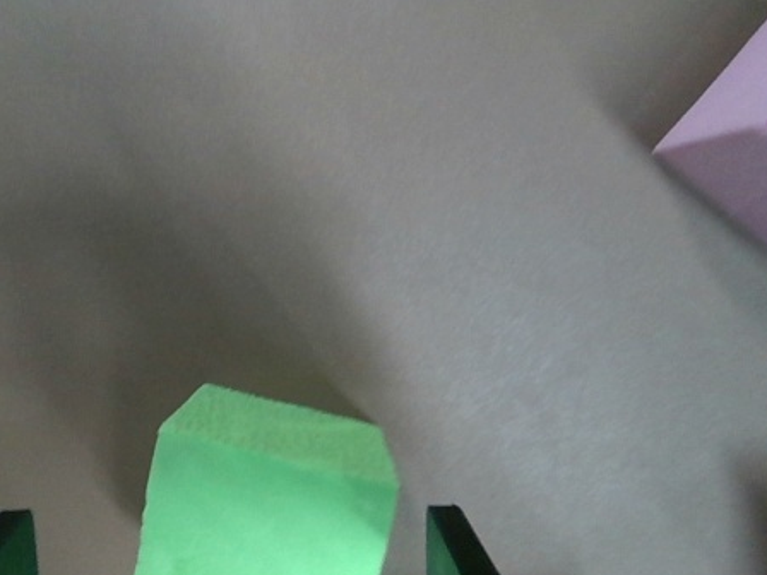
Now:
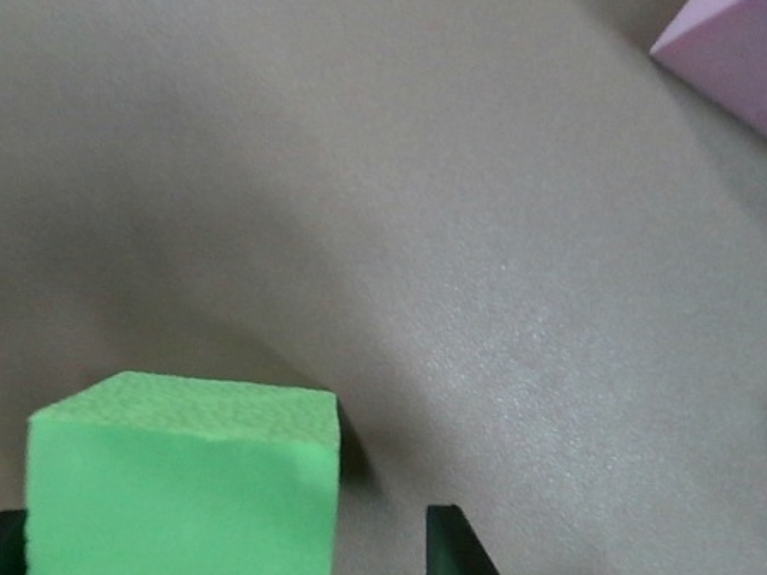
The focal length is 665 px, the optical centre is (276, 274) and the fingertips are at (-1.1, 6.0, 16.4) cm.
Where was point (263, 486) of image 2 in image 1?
[335, 507]
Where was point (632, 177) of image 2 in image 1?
[630, 253]
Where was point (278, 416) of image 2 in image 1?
[343, 449]
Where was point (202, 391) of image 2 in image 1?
[276, 413]
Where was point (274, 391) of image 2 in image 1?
[331, 420]
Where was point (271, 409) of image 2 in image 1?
[336, 441]
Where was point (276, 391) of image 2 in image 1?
[333, 420]
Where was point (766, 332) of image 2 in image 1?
[729, 392]
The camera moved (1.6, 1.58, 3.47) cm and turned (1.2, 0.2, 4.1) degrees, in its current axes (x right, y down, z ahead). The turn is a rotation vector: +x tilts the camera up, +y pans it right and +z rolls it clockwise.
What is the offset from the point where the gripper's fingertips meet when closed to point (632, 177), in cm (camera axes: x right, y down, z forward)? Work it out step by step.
Match in image 1: (630, 253)
Lens distortion: small
Corrected for the turn = (630, 253) rotated by (-1.2, -0.2, -4.1) degrees = (625, 242)
Parallax in y = 242 − 177 = 65 px
Pixels from centre = 242 − 274 = -32 px
Depth = (focal length × move down − pixels from centre × move ahead) / parallax = (665 × 1.58 − (-32) × 3.47) / 65 = (1050.7 − (-111.04)) / 65 = 1161.74 / 65 = 17.9 cm
Right of the camera = (x − centre x) × depth / focal length = (632 − 276) × 17.9 / 665 = 9.6 cm
Down from the camera = (y − centre y) × depth / focal length = (177 − 274) × 17.9 / 665 = -2.6 cm
Offset = (right, down, depth) − fingertips = (9.6, -2.6, 17.9) − (-1.1, 6.0, 16.4) = (10.7, -8.6, 1.5) cm
Between the fingers? no
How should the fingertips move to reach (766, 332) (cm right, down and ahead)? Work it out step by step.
Match in image 1: (729, 392)
Lens distortion: small
Corrected for the turn = (729, 392) rotated by (-1.2, -0.2, -4.1) degrees = (735, 373)
Parallax in y = 373 − 332 = 41 px
Pixels from centre = 373 − 274 = 99 px
Depth = (focal length × move down − pixels from centre × move ahead) / parallax = (665 × 1.58 − 99 × 3.47) / 41 = (1050.7 − 343.53) / 41 = 707.17 / 41 = 17.2 cm
Right of the camera = (x − centre x) × depth / focal length = (766 − 276) × 17.2 / 665 = 12.7 cm
Down from the camera = (y − centre y) × depth / focal length = (332 − 274) × 17.2 / 665 = 1.5 cm
Offset = (right, down, depth) − fingertips = (12.7, 1.5, 17.2) − (-1.1, 6.0, 16.4) = (13.8, -4.5, 0.8) cm
Between the fingers? no
